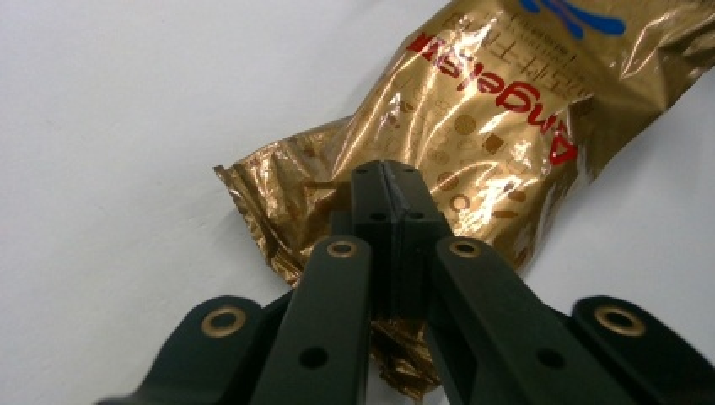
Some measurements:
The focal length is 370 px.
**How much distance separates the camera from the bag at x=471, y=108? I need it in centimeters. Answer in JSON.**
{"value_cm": 11.1}

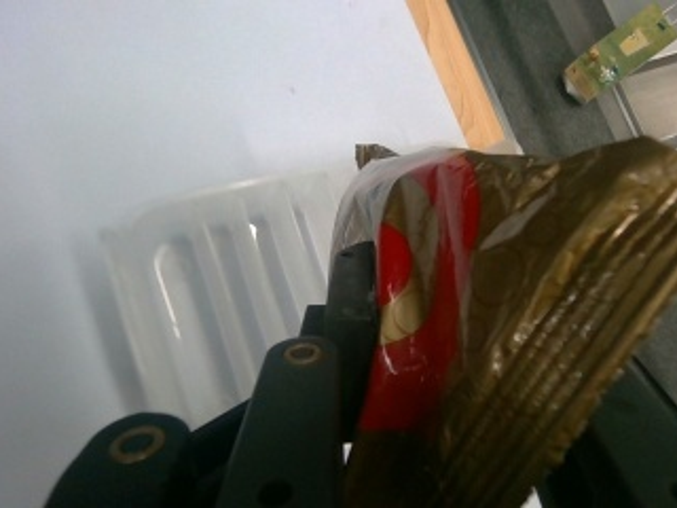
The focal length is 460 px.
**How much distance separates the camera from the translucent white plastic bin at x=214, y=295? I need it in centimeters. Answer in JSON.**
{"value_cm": 29.6}

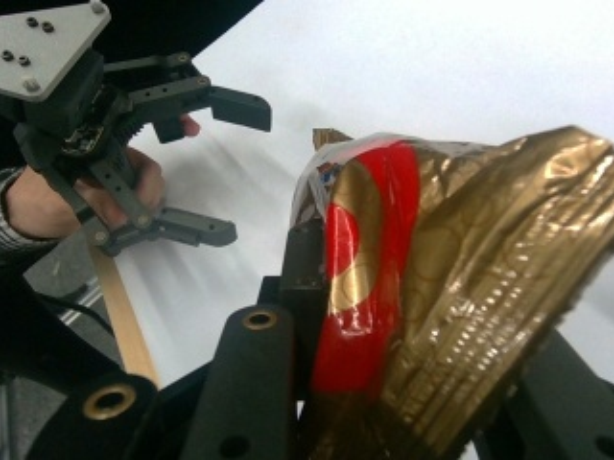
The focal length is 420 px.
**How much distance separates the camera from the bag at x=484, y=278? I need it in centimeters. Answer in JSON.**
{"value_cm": 5.9}

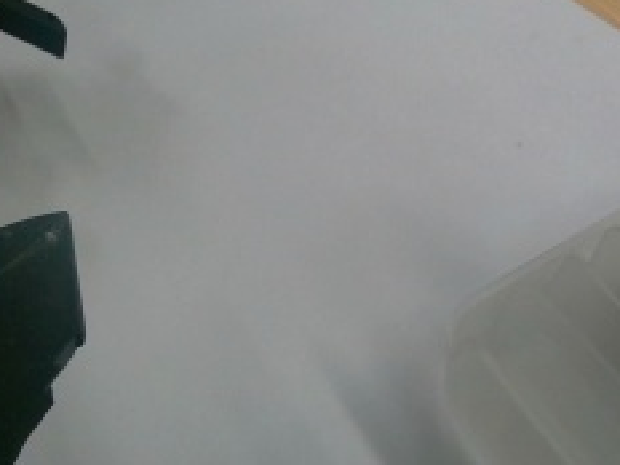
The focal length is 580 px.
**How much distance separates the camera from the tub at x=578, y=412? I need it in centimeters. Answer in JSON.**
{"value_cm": 25.0}

